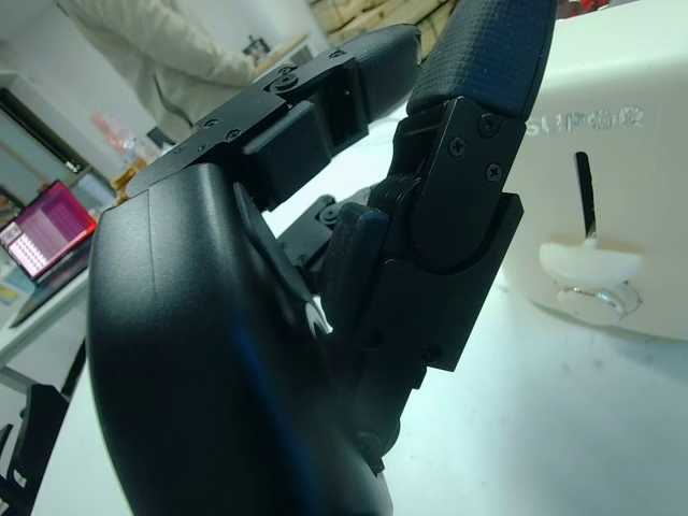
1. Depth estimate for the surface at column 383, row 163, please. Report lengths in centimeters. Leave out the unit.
43.0
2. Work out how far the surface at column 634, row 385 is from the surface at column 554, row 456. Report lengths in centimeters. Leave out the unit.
5.2
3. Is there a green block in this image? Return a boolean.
false
